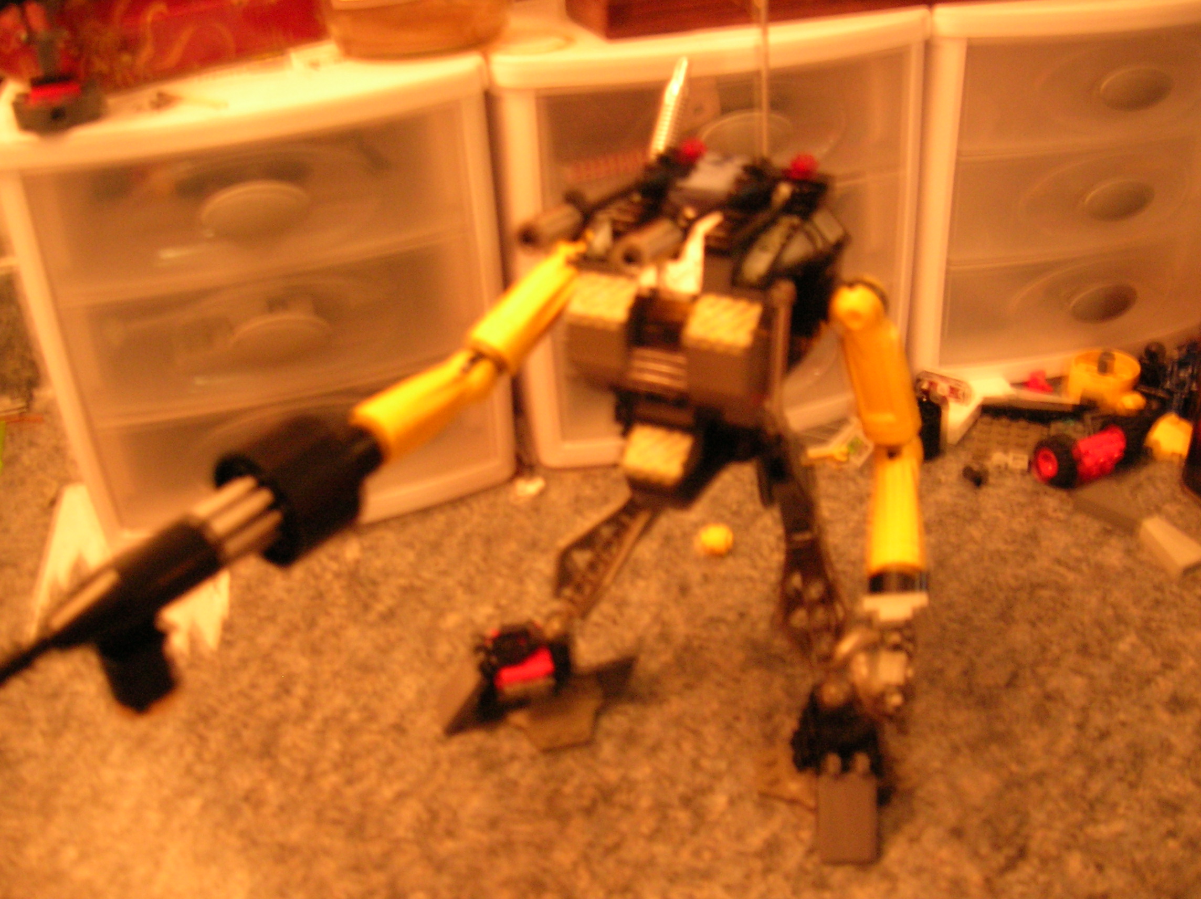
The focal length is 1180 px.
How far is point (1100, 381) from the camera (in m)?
0.54
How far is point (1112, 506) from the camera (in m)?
0.46
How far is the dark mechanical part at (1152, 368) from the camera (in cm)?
54.7
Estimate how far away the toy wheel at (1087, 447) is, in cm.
48.6
